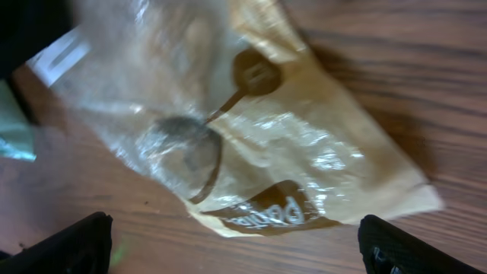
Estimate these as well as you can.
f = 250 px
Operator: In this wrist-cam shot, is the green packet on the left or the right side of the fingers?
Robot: Left.
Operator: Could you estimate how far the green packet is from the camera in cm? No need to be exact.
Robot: 18 cm.
